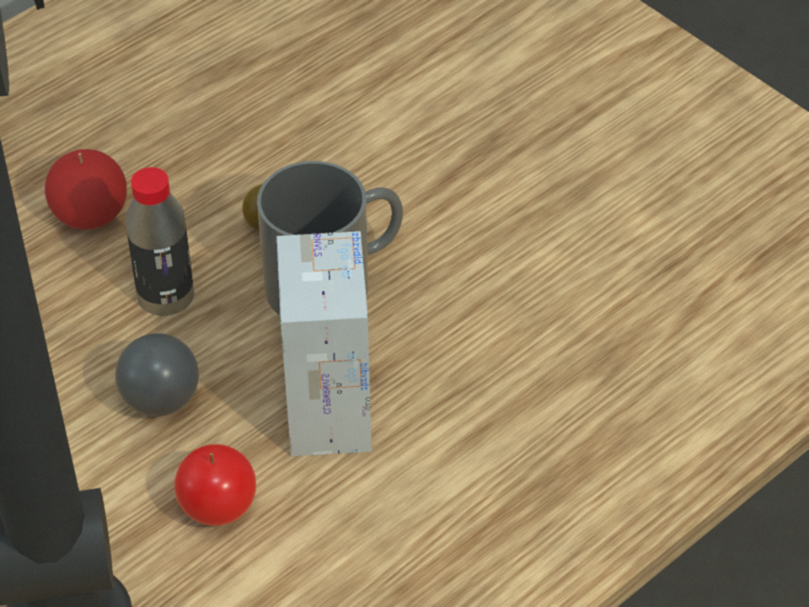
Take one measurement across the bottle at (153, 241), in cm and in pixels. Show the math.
Real size ≈ 4.8 cm
Opposite edges: (129, 245), (187, 237)
Size in the image = sqrt((187 - 129)^2 + (245 - 237)^2) = 59 px
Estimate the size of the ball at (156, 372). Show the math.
Real size ≈ 6.5 cm
Opposite edges: (156, 333), (156, 416)
Size in the image = 416 - 333 = 83 px
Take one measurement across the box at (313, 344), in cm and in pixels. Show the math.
Real size ≈ 6.3 cm
Opposite edges: (283, 346), (368, 341)
Size in the image = sqrt((368 - 283)^2 + (346 - 341)^2) = 85 px
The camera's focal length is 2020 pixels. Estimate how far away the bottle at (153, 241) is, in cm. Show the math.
Depth = focal length * real size / size in the image = 2020 * 4.8 / 59 = 164.3 cm
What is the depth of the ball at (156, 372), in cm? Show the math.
Depth = focal length * real size / size in the image = 2020 * 6.5 / 83 = 158.2 cm
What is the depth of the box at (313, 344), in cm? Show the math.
Depth = focal length * real size / size in the image = 2020 * 6.3 / 85 = 149.7 cm
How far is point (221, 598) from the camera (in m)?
1.512
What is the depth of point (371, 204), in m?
1.781
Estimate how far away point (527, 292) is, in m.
1.711
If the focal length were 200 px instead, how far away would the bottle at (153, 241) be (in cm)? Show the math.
Depth = focal length * real size / size in the image = 200 * 4.8 / 59 = 16.3 cm
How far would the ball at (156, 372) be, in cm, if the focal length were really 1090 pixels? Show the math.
Depth = focal length * real size / size in the image = 1090 * 6.5 / 83 = 85.4 cm
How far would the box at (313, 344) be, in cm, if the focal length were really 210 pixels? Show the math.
Depth = focal length * real size / size in the image = 210 * 6.3 / 85 = 15.6 cm
